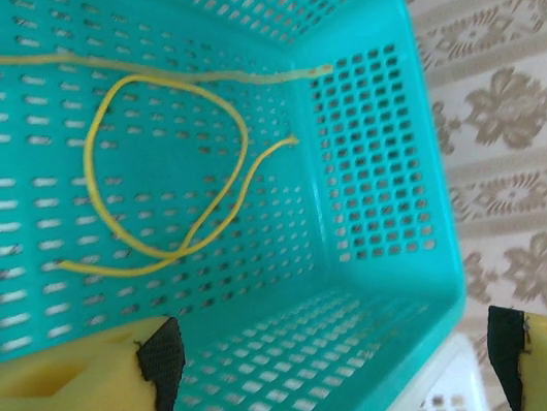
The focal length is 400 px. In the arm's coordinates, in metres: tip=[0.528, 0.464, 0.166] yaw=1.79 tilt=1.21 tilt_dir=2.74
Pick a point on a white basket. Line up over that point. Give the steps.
White basket: at (446, 392)
Spot straight below the gripper: (50, 349)
Offset right in the image ~ 0.229 m
Offset up in the image ~ -0.026 m
Image right, in the arm's axes = (cos(yaw), sin(yaw)) = (cos(1.79), sin(1.79)) = (-0.217, 0.976)
Image up, in the arm's axes = (-sin(yaw), cos(yaw)) = (-0.976, -0.217)
Move = offset right * image right + offset up * image up = 0.229 * (-0.217, 0.976) + (-0.026) * (-0.976, -0.217) = (-0.024, 0.229) m
Goal = tip + move = (0.528, 0.464) + (-0.024, 0.229) = (0.504, 0.693) m
Length of the move = sqrt((-0.024)**2 + 0.229**2) = 0.230 m
Already lined up (within 0.02 m)? 0.230 >= 0.02, so no
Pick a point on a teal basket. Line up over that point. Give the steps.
Teal basket: at (326, 294)
Spot straight below the gripper: (50, 349)
Offset right in the image ~ 0.172 m
Offset up in the image ~ 0.041 m
Image right, in the arm's axes = (cos(yaw), sin(yaw)) = (cos(1.79), sin(1.79)) = (-0.217, 0.976)
Image up, in the arm's axes = (-sin(yaw), cos(yaw)) = (-0.976, -0.217)
Move = offset right * image right + offset up * image up = 0.172 * (-0.217, 0.976) + 0.041 * (-0.976, -0.217) = (-0.077, 0.159) m
Goal = tip + move = (0.528, 0.464) + (-0.077, 0.159) = (0.451, 0.623) m
Length of the move = sqrt((-0.077)**2 + 0.159**2) = 0.177 m
Already lined up (within 0.02 m)? 0.177 >= 0.02, so no
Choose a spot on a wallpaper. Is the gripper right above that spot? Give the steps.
Wallpaper: at (538, 25)
Spot straight below the gripper: (50, 349)
Offset right in the image ~ 0.205 m
Offset up in the image ~ 0.235 m
Image right, in the arm's axes = (cos(yaw), sin(yaw)) = (cos(1.79), sin(1.79)) = (-0.217, 0.976)
Image up, in the arm's axes = (-sin(yaw), cos(yaw)) = (-0.976, -0.217)
Move = offset right * image right + offset up * image up = 0.205 * (-0.217, 0.976) + 0.235 * (-0.976, -0.217) = (-0.274, 0.149) m
Goal = tip + move = (0.528, 0.464) + (-0.274, 0.149) = (0.254, 0.613) m
Length of the move = sqrt((-0.274)**2 + 0.149**2) = 0.312 m
Lined up (within 0.02 m)? 0.312 >= 0.02, so no
